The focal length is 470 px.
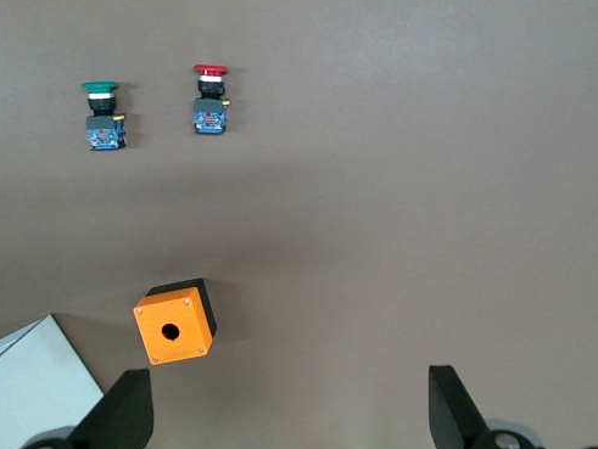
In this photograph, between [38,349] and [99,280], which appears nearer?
[38,349]

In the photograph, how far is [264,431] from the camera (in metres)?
0.69

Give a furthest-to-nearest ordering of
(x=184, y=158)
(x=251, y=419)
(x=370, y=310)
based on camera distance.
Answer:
(x=251, y=419) > (x=370, y=310) > (x=184, y=158)

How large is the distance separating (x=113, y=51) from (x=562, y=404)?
0.76 meters

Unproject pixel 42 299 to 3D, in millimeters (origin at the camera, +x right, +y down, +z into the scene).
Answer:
(-339, 99, 641)

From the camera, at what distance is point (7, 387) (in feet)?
1.72

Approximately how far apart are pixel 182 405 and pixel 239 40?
1.628 ft

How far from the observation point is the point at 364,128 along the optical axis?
56.5 cm

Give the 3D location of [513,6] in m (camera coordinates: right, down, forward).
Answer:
(0.249, -0.253, 0.521)

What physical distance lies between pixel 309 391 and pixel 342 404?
2.01 inches

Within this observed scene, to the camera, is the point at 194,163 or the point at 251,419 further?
the point at 251,419

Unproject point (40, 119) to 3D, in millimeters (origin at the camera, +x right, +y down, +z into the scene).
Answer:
(-313, -128, 578)

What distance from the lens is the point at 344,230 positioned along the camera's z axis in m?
0.60

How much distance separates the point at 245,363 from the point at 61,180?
1.103 feet

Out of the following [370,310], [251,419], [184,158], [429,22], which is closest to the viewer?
[429,22]

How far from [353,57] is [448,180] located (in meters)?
0.19

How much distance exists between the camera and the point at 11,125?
1.908 ft

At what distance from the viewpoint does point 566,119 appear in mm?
553

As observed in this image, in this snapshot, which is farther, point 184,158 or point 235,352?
point 235,352

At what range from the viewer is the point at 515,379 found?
649 millimetres

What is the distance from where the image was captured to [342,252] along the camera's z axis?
0.61m

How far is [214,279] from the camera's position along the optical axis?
62.5cm

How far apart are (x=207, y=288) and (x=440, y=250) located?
0.31 m
